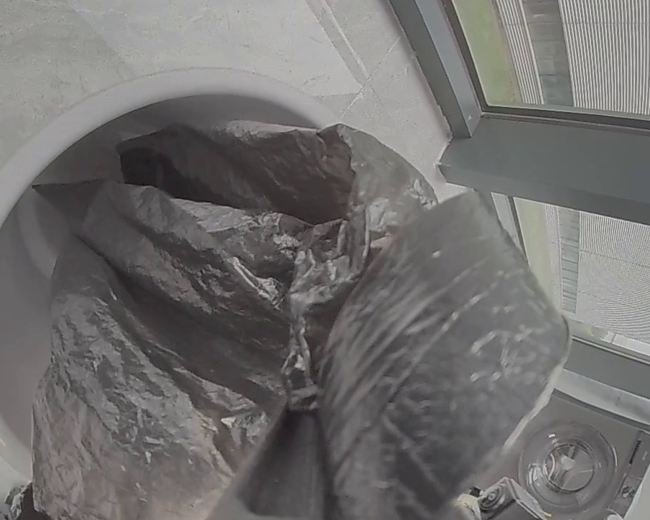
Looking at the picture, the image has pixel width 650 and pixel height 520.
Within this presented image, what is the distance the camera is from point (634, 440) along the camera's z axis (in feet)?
4.69

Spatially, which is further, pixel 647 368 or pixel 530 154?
pixel 647 368

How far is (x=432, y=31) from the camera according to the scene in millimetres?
510

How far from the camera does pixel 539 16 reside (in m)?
0.44

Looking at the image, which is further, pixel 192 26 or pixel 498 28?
pixel 498 28

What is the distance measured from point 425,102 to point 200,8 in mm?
446

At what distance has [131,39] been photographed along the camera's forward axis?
0.928 feet

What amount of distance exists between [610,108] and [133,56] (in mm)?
722

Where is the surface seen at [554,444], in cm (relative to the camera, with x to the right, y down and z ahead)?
(111.5, 96.6, 163.6)

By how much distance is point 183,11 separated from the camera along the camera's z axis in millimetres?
303

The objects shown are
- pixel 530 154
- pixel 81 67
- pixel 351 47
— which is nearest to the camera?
pixel 81 67

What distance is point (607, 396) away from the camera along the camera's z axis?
1638 mm

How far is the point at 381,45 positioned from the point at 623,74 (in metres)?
0.40

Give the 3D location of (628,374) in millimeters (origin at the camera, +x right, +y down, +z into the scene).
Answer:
(1439, 625, 1496)

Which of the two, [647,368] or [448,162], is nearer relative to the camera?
[448,162]

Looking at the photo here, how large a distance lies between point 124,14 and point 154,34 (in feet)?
0.12

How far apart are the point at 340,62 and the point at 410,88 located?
0.18m

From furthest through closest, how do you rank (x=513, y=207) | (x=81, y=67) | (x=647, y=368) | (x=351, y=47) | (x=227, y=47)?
(x=647, y=368) → (x=513, y=207) → (x=351, y=47) → (x=227, y=47) → (x=81, y=67)

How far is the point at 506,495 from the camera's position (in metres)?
0.21

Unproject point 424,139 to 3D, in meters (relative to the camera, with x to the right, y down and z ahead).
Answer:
(0.188, -0.220, 0.656)

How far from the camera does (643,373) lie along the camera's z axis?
1.45m

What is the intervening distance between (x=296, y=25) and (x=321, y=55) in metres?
0.06

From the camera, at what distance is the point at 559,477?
5.498ft
